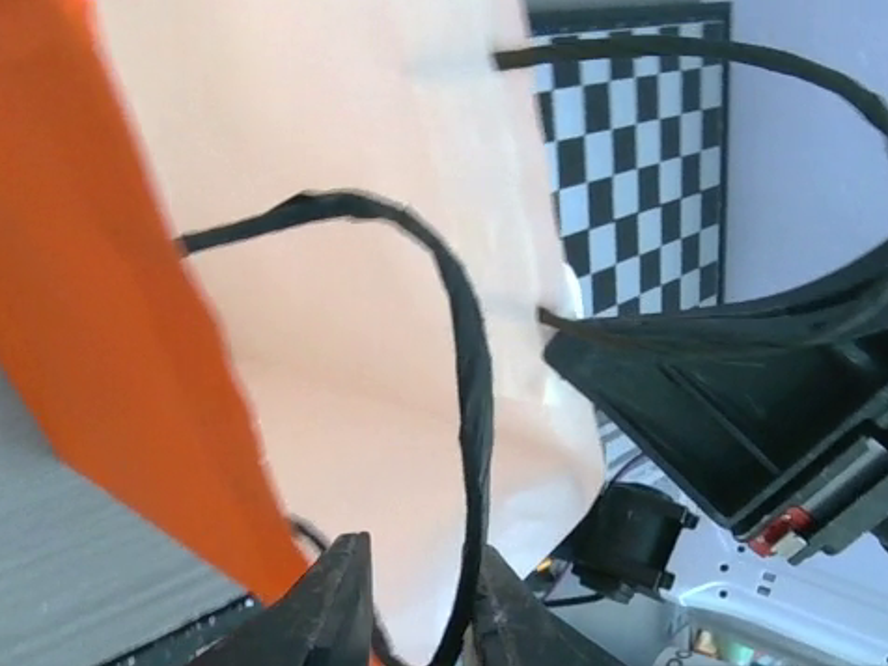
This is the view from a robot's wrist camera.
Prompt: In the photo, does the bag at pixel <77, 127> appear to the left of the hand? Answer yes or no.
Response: yes

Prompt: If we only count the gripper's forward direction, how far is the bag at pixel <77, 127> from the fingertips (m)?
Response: 0.074 metres

